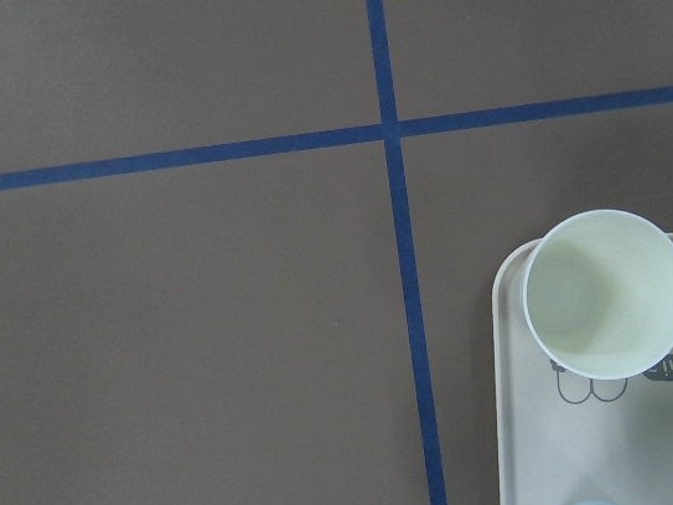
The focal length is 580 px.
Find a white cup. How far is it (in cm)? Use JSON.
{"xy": [606, 290], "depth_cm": 33.7}
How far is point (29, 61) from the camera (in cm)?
35.5
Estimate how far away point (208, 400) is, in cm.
35.1
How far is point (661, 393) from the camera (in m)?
0.347
